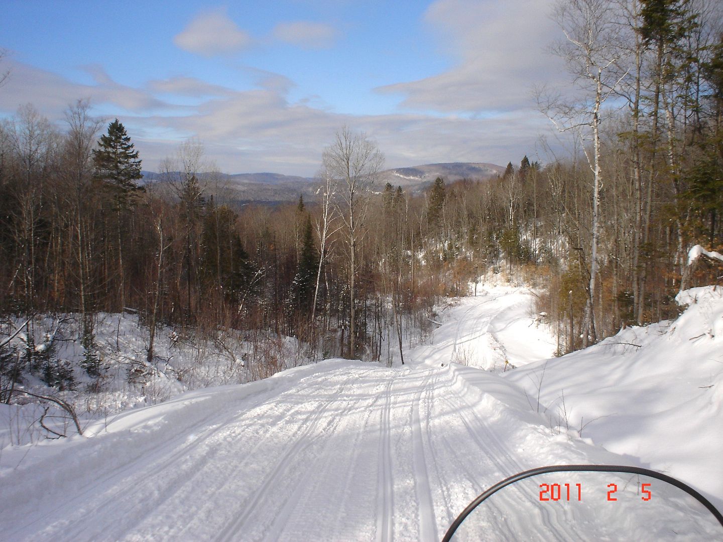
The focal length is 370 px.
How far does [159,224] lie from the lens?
17.0 meters

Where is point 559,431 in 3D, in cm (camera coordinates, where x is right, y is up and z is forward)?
(257, -209, 482)

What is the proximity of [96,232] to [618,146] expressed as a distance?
2868cm

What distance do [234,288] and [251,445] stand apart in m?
28.0

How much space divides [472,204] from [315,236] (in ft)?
98.8

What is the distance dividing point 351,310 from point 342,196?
23.4 ft

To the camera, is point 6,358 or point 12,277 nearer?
point 6,358

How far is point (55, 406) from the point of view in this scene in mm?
9648

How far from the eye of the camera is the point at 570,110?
15945 millimetres

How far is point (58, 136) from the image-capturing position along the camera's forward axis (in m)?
25.6

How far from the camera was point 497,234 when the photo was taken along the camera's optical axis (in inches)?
2074

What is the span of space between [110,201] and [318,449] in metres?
26.1

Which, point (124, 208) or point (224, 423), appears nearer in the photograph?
point (224, 423)

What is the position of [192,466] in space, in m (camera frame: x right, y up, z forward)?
(-1.78, -2.06, 3.89)

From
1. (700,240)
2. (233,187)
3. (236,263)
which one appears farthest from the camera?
(233,187)

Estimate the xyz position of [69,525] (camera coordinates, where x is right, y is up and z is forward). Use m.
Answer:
(-2.32, -2.01, 2.93)

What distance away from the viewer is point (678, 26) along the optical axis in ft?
40.5

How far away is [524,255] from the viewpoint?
46.2m

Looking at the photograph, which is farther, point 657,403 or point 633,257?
point 633,257

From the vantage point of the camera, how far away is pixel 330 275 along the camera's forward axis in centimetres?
3569

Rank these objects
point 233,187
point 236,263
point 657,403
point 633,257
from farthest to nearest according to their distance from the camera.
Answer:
point 233,187, point 236,263, point 633,257, point 657,403

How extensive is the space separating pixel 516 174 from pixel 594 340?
190 feet

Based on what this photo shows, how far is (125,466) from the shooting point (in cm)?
386
